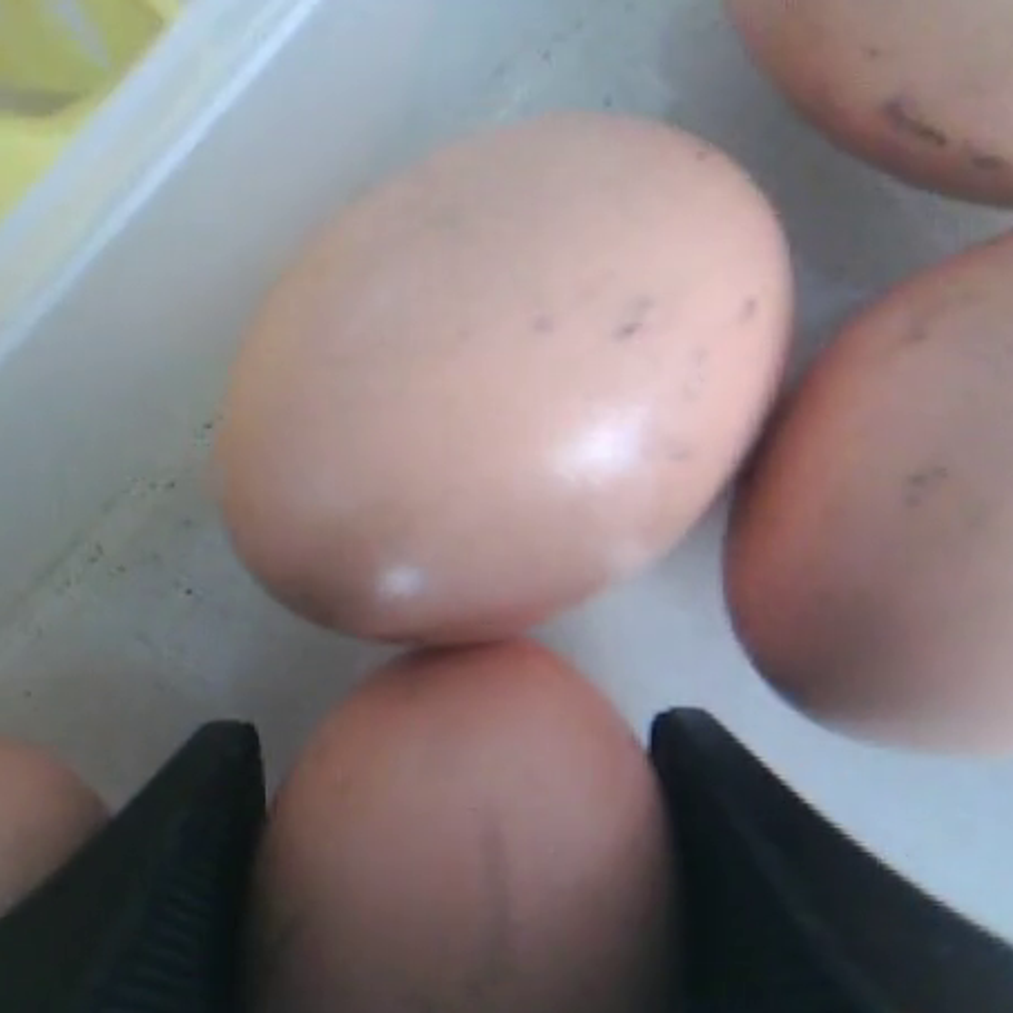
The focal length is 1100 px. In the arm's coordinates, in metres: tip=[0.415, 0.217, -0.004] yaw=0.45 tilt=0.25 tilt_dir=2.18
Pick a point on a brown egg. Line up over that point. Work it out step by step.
Brown egg: pixel (944, 534)
Spot straight below the gripper: (452, 799)
Gap right in the image ≈ 0.039 m
Gap up in the image ≈ 0.035 m
Image right, in the arm's axes = (cos(yaw), sin(yaw)) = (cos(0.45), sin(0.45)) = (0.900, 0.435)
Image up, in the arm's axes = (-sin(yaw), cos(yaw)) = (-0.435, 0.900)
Move = gap right · image right + gap up · image up = 0.039 · (0.900, 0.435) + 0.035 · (-0.435, 0.900) = (0.020, 0.048) m
Target = tip + move = (0.415, 0.217) + (0.020, 0.048) = (0.435, 0.265) m
Length of the move = √(0.020² + 0.048²) = 0.052 m
Lined up before moving (within 0.02 m)? 0.052 ≥ 0.02, so no
